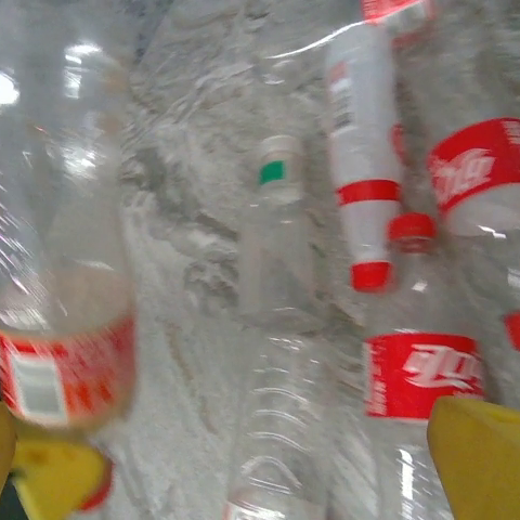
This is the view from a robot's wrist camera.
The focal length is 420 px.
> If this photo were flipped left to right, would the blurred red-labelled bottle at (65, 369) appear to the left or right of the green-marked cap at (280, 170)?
right
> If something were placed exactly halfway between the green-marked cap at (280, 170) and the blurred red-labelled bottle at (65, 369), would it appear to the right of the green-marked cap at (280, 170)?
no
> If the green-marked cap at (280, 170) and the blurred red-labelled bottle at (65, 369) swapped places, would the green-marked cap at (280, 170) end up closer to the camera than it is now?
yes
